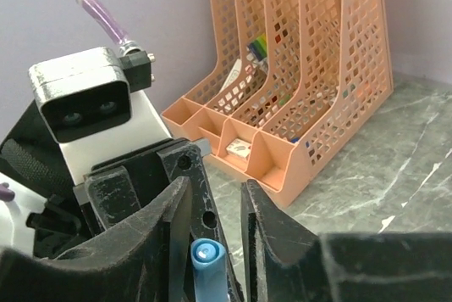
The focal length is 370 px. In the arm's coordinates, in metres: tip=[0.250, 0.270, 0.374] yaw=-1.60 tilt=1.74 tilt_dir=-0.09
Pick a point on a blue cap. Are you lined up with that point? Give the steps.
Blue cap: pixel (206, 248)
Spot straight below the gripper: below the image
Gap right in the image ≈ -0.003 m
Gap up in the image ≈ -0.028 m, after correcting for the viewing angle (in raw pixels, the point is above the landing spot)
Image right, in the arm's axes = (cos(yaw), sin(yaw)) = (cos(-1.60), sin(-1.60)) = (-0.029, -1.000)
Image up, in the arm's axes = (-sin(yaw), cos(yaw)) = (1.000, -0.029)
Move = gap right × image right + gap up × image up = -0.003 × (-0.029, -1.000) + (-0.028) × (1.000, -0.029) = (-0.028, 0.004) m
New position = tip + move = (0.250, 0.270) + (-0.028, 0.004) = (0.222, 0.274) m
Length of the move = √((-0.028)² + 0.004²) = 0.028 m
Lined up (within 0.02 m)? 0.028 ≥ 0.02, so no
